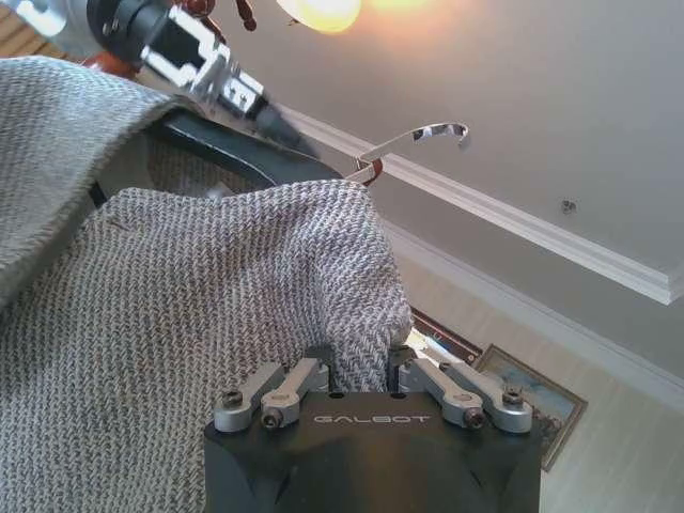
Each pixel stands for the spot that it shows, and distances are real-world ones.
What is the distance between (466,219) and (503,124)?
961 millimetres

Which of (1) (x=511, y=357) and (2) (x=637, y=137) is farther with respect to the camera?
(1) (x=511, y=357)

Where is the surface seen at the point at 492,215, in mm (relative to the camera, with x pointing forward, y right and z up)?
(2940, 1088, 314)

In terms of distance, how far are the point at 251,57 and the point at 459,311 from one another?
2816mm

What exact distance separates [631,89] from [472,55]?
2.330 feet

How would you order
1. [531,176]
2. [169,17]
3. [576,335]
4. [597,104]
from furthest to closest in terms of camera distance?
[576,335], [531,176], [597,104], [169,17]

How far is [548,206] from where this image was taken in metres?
2.623

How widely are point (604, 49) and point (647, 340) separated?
7.283 ft

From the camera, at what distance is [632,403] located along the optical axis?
122.61 inches

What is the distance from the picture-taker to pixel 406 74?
245.0 cm

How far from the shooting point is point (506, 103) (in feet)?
7.049

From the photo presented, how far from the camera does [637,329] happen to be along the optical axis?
9.509 ft

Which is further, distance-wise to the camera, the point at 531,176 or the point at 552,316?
the point at 552,316

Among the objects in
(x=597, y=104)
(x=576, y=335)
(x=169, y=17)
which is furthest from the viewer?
(x=576, y=335)

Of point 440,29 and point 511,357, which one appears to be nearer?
point 440,29

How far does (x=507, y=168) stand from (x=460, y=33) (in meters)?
0.907

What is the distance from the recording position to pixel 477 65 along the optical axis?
6.794 feet

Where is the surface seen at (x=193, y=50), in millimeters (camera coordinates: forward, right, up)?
(268, -92, 135)

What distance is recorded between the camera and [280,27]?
2866 millimetres

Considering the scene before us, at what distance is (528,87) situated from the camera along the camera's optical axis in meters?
1.981

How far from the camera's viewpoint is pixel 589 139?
200.3cm

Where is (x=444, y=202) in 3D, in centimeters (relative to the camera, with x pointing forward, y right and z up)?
(315.5, 80.3, 43.3)

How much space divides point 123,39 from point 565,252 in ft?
9.563
